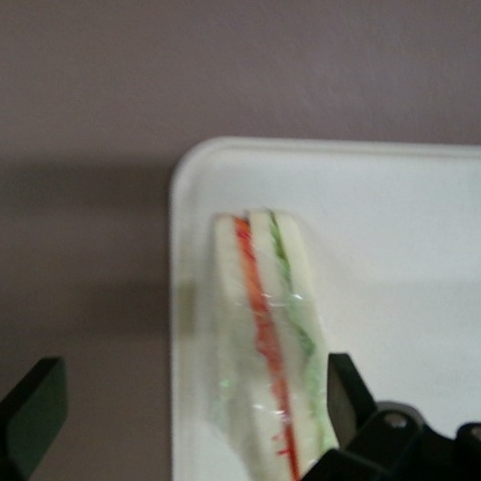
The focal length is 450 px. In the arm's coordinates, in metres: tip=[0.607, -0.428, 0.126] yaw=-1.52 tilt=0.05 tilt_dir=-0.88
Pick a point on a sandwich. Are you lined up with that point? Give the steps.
Sandwich: pixel (268, 331)
Spot straight below the gripper: (231, 281)
Gap right in the image ≈ 0.020 m
Gap up in the image ≈ -0.021 m
Image right, in the arm's axes = (cos(yaw), sin(yaw)) = (cos(-1.52), sin(-1.52)) = (0.051, -0.999)
Image up, in the arm's axes = (-sin(yaw), cos(yaw)) = (0.999, 0.051)
Move = gap right * image right + gap up * image up = 0.020 * (0.051, -0.999) + (-0.021) * (0.999, 0.051) = (-0.020, -0.021) m
Target = tip + move = (0.607, -0.428) + (-0.020, -0.021) = (0.587, -0.449) m
Length of the move = sqrt((-0.020)^2 + (-0.021)^2) = 0.029 m
Lined up (within 0.02 m)? 0.029 >= 0.02, so no
